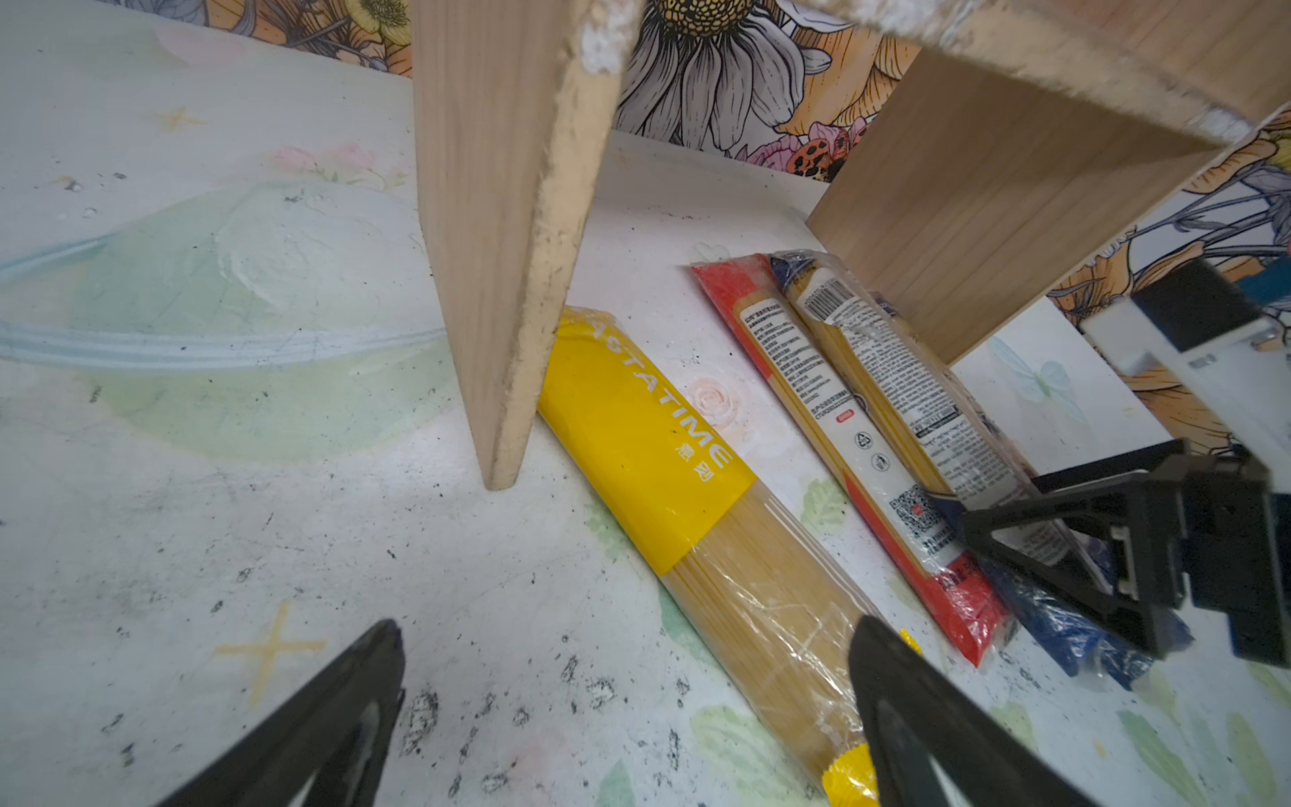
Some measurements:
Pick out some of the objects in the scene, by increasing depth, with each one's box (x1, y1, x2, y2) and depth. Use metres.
- yellow spaghetti package: [539, 308, 877, 805], 0.200 m
- red pasta package: [692, 254, 1011, 666], 0.259 m
- wooden shelf: [413, 0, 1291, 489], 0.321 m

